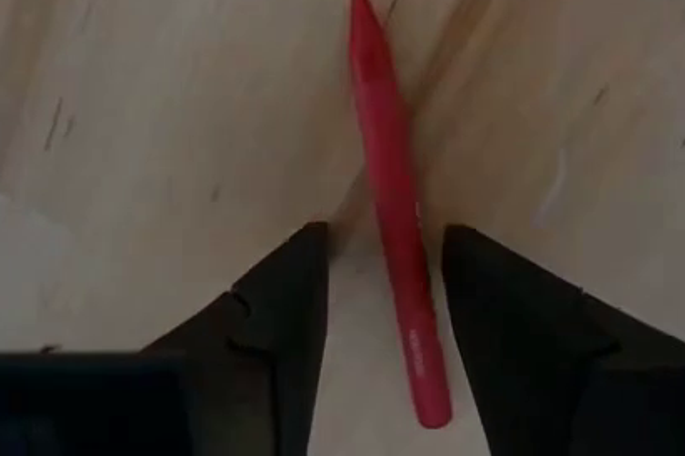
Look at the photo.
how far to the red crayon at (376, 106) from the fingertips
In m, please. 0.031 m
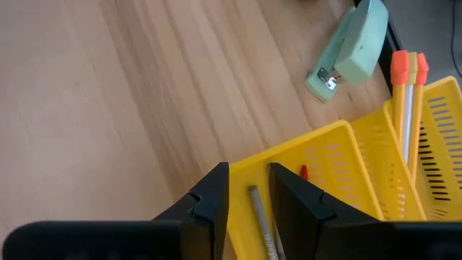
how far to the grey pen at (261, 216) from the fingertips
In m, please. 0.100 m
